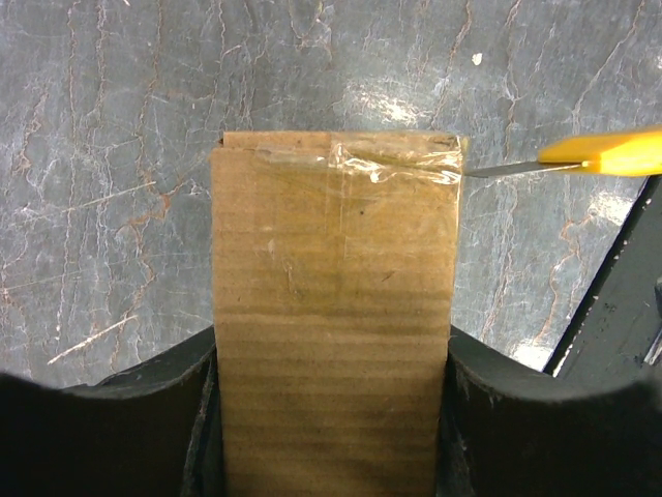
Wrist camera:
- The spot at (348, 38): more than 570 mm from the lens or not?
- no
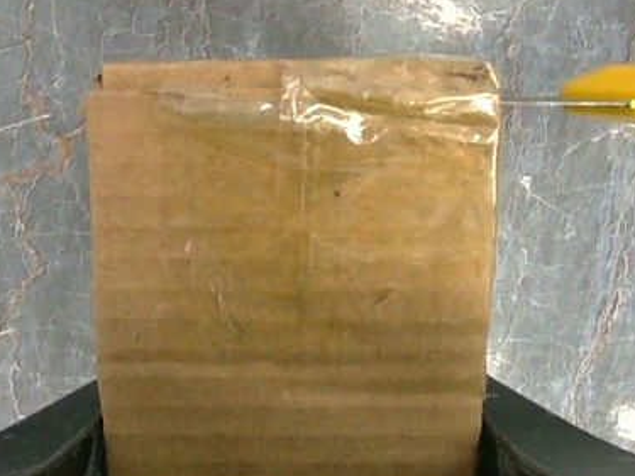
- The spot at (579, 371): more than 200 mm from the lens or not?
- yes
